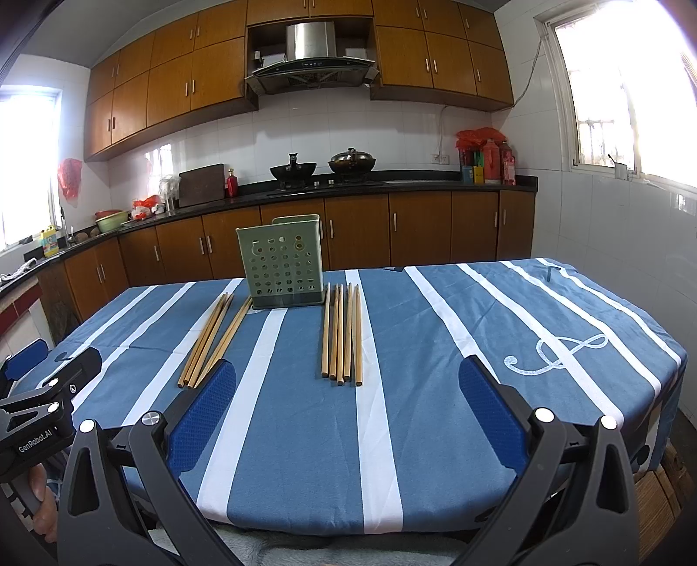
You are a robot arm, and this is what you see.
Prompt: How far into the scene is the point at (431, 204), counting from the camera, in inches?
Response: About 62.4 inches.

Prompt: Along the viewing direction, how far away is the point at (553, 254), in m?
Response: It's about 1.535 meters away.

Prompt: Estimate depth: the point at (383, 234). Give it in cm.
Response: Its depth is about 163.0 centimeters.

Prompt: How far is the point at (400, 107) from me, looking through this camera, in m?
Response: Roughly 1.840 meters.

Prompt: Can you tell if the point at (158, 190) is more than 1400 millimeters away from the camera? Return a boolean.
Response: True

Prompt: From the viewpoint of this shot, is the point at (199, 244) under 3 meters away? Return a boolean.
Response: True

